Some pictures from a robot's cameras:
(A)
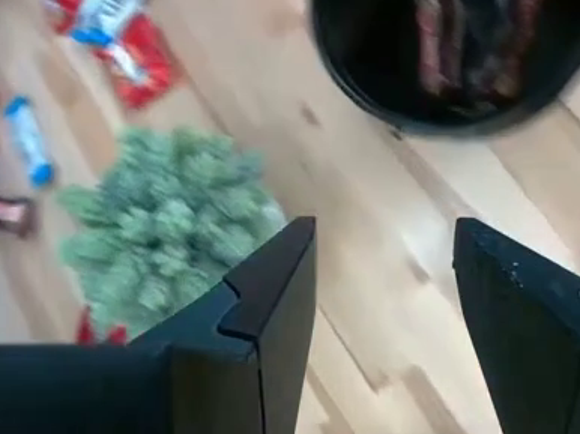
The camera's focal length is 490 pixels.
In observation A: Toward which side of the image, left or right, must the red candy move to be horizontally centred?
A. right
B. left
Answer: A
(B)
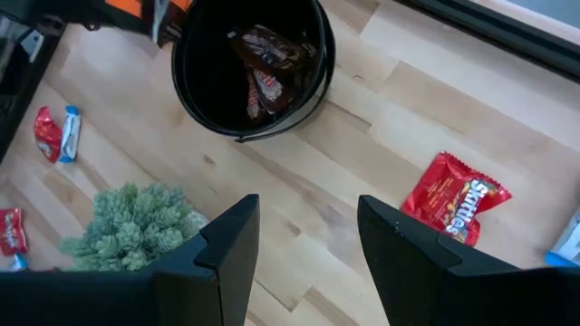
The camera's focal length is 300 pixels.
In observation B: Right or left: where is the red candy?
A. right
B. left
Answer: B
